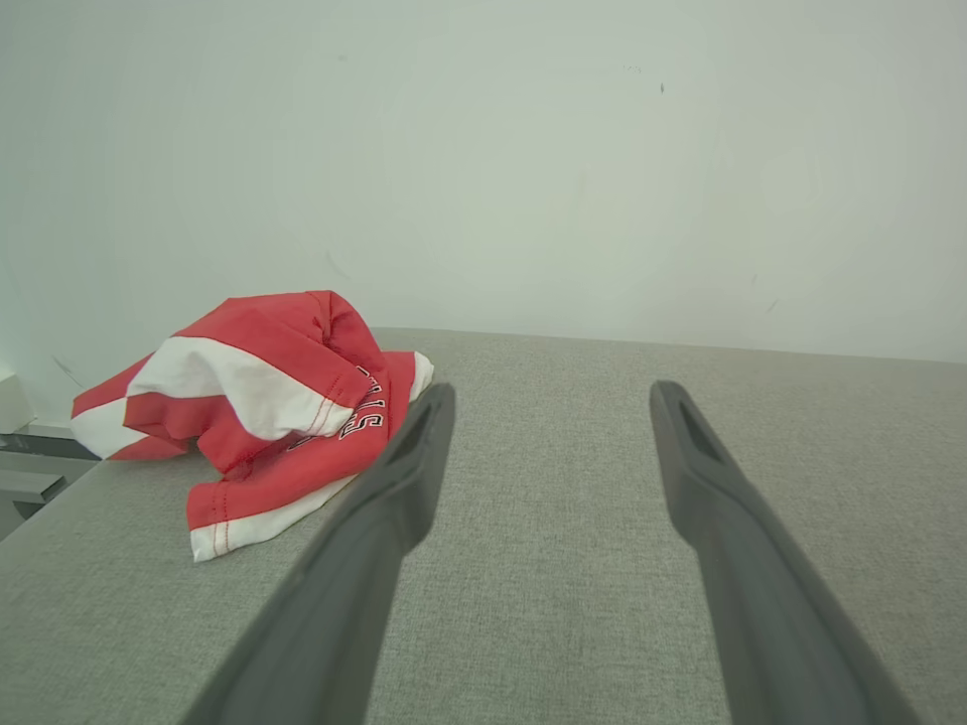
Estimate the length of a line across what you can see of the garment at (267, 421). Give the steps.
Actual span ≈ 12.7 cm
Edges: (200, 319), (321, 504)
Span in the image = √((321 − 200)² + (504 − 319)²) = 221 px
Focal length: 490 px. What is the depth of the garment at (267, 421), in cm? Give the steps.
Depth = focal length × actual span / span in the image = 490 × 12.7 / 221 = 28.2 cm
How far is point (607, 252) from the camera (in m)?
0.613
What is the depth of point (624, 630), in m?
0.213
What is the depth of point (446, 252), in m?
0.621
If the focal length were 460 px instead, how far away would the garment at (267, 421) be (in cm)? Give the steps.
Depth = focal length × actual span / span in the image = 460 × 12.7 / 221 = 26.4 cm
